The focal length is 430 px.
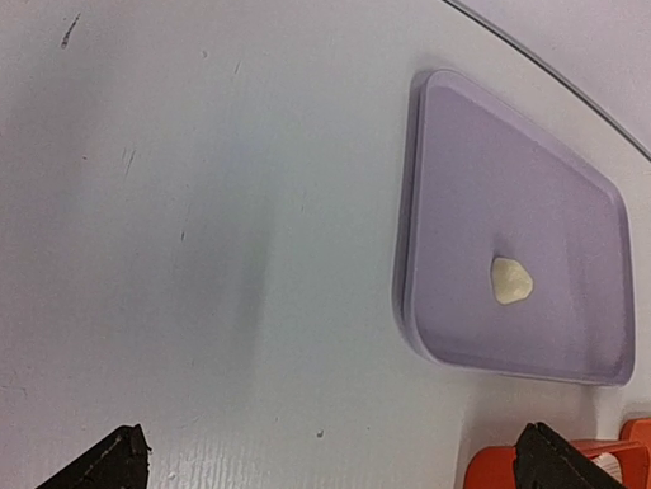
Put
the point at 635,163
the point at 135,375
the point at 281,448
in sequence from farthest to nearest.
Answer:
1. the point at 635,163
2. the point at 281,448
3. the point at 135,375

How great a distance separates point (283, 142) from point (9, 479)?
22.6 cm

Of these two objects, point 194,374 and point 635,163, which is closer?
point 194,374

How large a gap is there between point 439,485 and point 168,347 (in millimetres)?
184

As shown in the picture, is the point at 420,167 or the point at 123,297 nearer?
the point at 123,297

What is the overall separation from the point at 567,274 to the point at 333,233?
23.3 cm

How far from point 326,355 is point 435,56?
0.827 feet

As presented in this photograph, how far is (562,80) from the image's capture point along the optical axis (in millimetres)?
474

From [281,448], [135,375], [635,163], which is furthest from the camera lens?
[635,163]

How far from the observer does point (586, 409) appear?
0.321 m

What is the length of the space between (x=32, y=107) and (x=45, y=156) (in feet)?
0.098

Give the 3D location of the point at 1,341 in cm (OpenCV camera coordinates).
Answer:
(-14.4, 4.4, 15.2)

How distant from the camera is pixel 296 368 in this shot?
0.703ft

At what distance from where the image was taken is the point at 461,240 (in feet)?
0.931

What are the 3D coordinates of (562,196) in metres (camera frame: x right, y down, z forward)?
(0.222, -0.044, 0.362)

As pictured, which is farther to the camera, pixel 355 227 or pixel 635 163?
pixel 635 163

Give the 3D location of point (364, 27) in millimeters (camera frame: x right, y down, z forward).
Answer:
(29, -162, 295)

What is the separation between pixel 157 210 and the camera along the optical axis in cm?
20.0

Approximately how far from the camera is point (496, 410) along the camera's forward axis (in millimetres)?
270

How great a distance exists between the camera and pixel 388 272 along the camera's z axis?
25.3 centimetres

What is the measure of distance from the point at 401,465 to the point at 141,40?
28.8cm

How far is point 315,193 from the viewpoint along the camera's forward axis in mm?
243

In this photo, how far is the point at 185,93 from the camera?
22.0 cm
